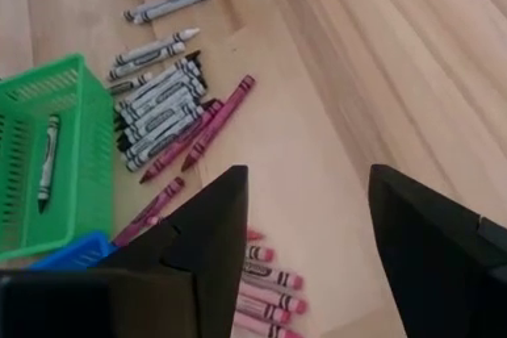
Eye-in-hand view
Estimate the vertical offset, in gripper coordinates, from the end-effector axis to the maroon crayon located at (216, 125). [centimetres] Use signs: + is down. 7.7
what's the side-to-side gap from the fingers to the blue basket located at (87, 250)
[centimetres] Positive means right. -13.3
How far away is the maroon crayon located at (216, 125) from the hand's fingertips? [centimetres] 23.4
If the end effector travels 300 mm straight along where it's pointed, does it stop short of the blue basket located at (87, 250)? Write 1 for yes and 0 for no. 0
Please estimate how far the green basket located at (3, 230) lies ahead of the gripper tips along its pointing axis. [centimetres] 19.4
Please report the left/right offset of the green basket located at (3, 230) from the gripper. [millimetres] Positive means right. -232
